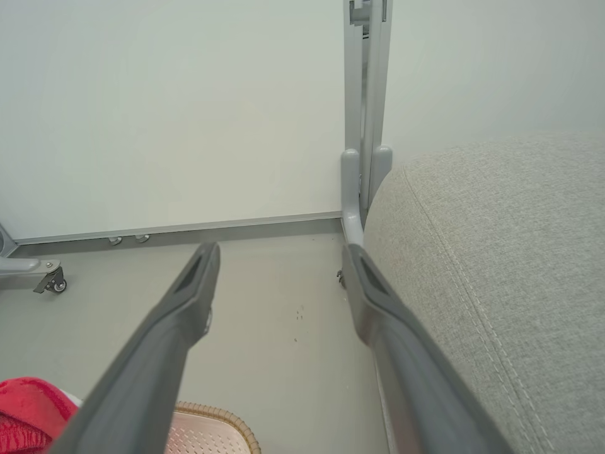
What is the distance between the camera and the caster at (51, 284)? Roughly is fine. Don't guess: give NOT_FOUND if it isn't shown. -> Around 700 millimetres.
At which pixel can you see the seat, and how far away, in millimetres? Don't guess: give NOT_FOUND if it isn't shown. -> (527, 251), 246 millimetres
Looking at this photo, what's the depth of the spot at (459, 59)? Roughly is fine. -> Around 592 millimetres.
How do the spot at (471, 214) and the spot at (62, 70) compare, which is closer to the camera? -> The spot at (471, 214).
